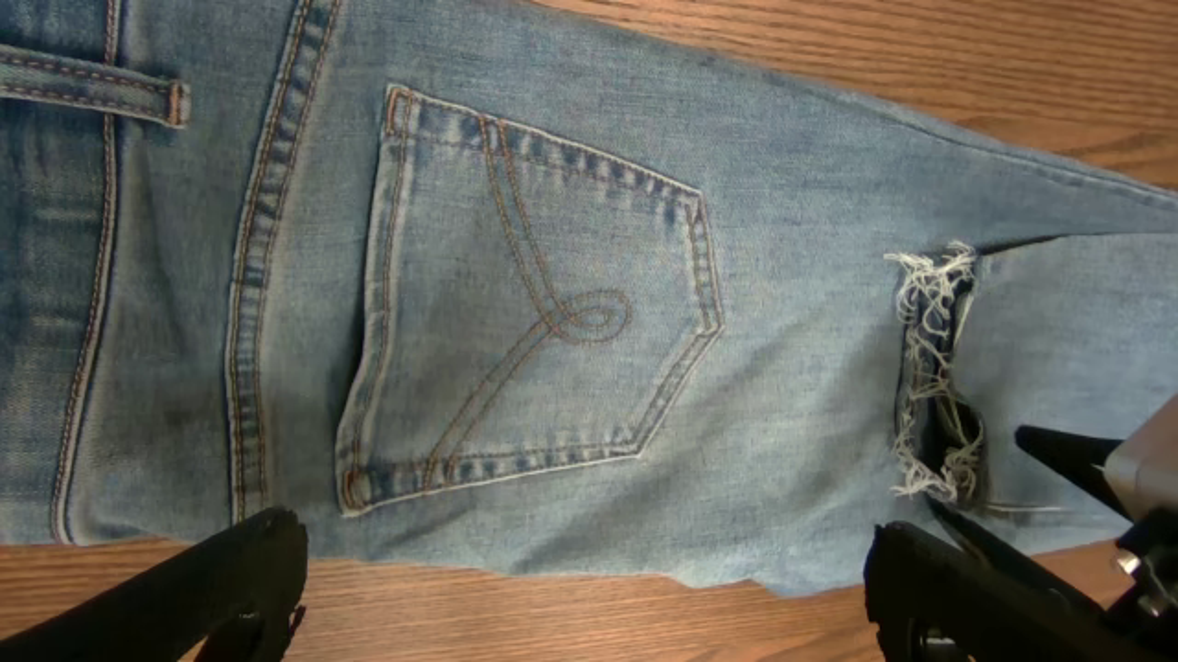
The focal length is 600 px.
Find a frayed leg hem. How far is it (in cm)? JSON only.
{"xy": [930, 376], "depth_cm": 29.3}
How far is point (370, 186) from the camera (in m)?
0.199
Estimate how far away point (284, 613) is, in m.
0.090
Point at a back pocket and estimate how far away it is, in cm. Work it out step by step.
Pixel: (525, 313)
Endpoints: (367, 299), (708, 348)
Size in pixels = √((708 - 367)² + (348 - 299)²) = 345 px
Real size ≈ 14.2 cm
Distance = focal length × real size / size in pixels = 600 × 14.2 / 345 = 24.7 cm
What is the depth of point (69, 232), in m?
0.173
